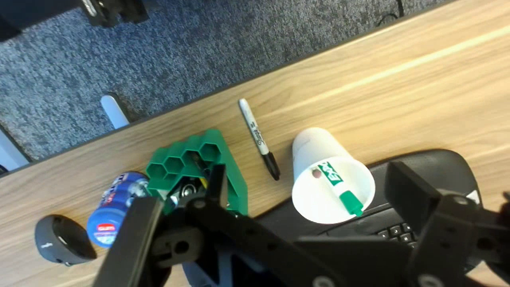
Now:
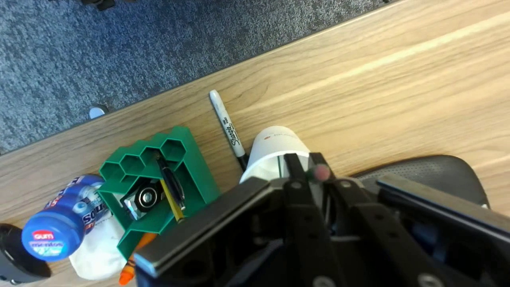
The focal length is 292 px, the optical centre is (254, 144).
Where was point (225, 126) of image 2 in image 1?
[253, 129]
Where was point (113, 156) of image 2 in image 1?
[154, 156]
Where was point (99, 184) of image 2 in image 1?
[143, 180]
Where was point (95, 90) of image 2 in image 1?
[104, 78]
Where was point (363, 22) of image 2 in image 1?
[375, 38]
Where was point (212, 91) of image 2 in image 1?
[242, 100]
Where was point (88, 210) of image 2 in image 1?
hidden
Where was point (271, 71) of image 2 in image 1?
[293, 81]
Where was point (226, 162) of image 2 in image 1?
[252, 158]
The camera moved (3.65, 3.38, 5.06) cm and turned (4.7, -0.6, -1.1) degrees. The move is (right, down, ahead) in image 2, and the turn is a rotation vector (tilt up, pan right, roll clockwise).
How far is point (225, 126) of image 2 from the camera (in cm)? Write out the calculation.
Same point in image 1: (253, 129)
Lens distortion: small
With the camera's turn undone = (253, 129) rotated by (-4.7, 0.6, 1.1) degrees = (256, 153)
Disparity in x = 256 - 225 = 31 px
Pixels from centre = 256 - 254 = 2 px
Depth = (focal length * move right - pixels from centre * move ahead) / disparity = (292 * 3.65 - 2 * 5.06) / 31 = (1065.8 - 10.12) / 31 = 1055.68 / 31 = 34.1 cm
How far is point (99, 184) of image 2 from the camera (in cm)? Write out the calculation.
Same point in image 1: (143, 180)
Lens distortion: small
With the camera's turn undone = (143, 180) rotated by (-4.7, 0.6, 1.1) degrees = (144, 202)
Disparity in x = 144 - 99 = 45 px
Pixels from centre = 144 - 254 = -110 px
Depth = (focal length * move right - pixels from centre * move ahead) / disparity = (292 * 3.65 - (-110) * 5.06) / 45 = (1065.8 - (-556.6)) / 45 = 1622.4 / 45 = 36.1 cm
